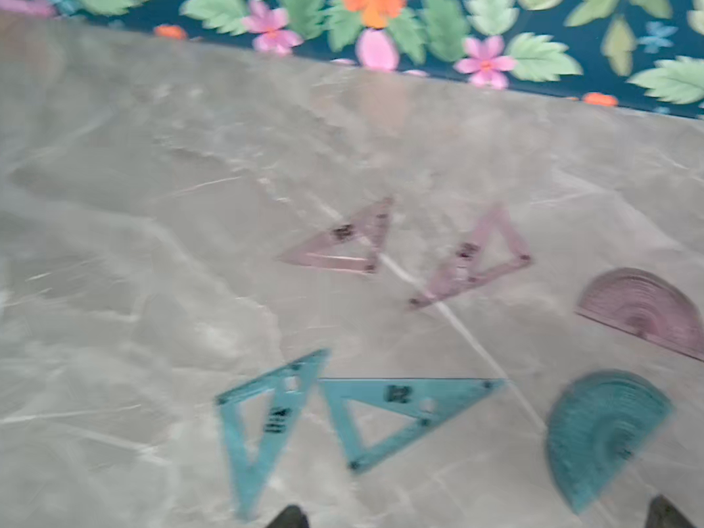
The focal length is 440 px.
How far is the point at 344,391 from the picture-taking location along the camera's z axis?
30.9 cm

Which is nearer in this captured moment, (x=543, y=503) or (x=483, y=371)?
(x=543, y=503)

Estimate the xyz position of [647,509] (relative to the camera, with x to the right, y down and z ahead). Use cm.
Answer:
(17.7, 14.0, 22.9)

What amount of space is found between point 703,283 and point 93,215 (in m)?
0.508

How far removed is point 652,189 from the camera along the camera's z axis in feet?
1.165

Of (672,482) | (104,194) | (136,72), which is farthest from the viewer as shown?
(136,72)

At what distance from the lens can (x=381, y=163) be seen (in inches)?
16.65

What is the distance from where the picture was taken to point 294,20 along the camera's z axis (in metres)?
0.512

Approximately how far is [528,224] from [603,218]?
0.068 metres

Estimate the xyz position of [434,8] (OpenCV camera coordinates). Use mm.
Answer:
(84, -234, 435)

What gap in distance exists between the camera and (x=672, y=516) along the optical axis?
6.9cm

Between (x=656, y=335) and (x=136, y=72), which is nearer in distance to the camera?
(x=656, y=335)

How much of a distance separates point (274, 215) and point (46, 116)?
0.268 m

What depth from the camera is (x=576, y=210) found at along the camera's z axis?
35.7 centimetres

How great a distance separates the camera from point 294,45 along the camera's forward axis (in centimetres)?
53.5

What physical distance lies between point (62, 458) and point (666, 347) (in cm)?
40.6

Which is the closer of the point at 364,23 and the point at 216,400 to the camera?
the point at 216,400

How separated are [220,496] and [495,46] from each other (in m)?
0.428

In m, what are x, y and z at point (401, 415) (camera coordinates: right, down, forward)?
(0.035, 0.094, 0.292)

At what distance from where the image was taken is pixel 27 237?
435 mm

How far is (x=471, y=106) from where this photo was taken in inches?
17.80

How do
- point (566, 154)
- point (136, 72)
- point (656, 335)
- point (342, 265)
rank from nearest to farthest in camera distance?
1. point (656, 335)
2. point (342, 265)
3. point (566, 154)
4. point (136, 72)

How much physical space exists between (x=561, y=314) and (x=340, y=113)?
11.53 inches
